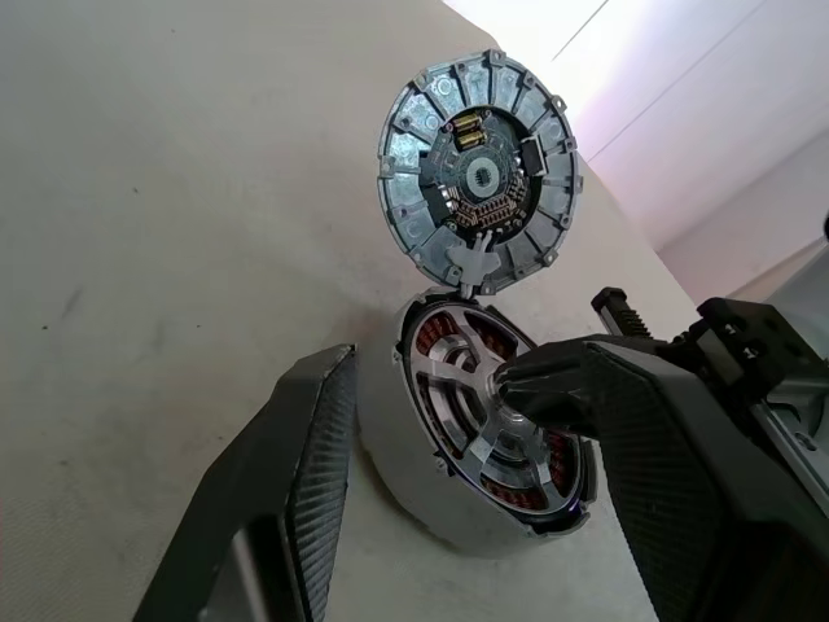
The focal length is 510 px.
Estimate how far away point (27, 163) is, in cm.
14.6
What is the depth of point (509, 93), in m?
0.19
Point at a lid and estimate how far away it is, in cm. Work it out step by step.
Position in the image: (479, 182)
Endpoints: (447, 63), (509, 284)
Span in pixels = sqrt((509 - 447)**2 + (284 - 63)**2) = 230 px
True span ~ 8.7 cm
Distance from the camera = focal length * true span / span in pixels = 510 * 8.7 / 230 = 19.3 cm
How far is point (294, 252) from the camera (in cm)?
19.8
